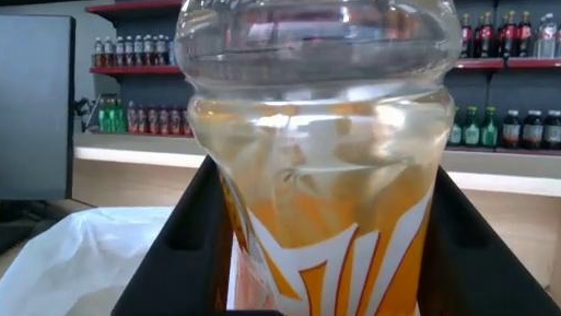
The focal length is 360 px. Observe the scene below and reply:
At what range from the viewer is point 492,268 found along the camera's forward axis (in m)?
0.07

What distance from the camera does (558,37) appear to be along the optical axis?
1416mm

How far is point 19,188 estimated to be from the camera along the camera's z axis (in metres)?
0.60

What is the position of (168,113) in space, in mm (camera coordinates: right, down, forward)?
(-642, -259, 2101)

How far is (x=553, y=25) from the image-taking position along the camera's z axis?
4.655ft

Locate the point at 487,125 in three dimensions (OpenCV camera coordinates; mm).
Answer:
(959, -152, 1637)

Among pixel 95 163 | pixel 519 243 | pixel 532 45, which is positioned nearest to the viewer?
pixel 519 243

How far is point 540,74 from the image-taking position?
1607 mm

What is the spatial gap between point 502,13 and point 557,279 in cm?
149.7

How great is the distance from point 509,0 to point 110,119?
2.13 metres

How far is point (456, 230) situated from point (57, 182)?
65.3 centimetres

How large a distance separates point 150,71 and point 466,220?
209.6cm

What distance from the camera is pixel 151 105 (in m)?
2.20

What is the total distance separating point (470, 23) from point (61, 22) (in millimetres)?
1614

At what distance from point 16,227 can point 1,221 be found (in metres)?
0.08

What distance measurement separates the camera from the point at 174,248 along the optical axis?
8.5cm

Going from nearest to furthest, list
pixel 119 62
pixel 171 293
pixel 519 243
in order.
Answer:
1. pixel 171 293
2. pixel 519 243
3. pixel 119 62

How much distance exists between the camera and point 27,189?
0.60m

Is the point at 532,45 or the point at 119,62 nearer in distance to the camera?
the point at 532,45

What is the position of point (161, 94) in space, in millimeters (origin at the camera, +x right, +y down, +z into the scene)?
(-706, -377, 2159)

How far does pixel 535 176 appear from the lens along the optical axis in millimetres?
394

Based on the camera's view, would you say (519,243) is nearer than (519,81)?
Yes
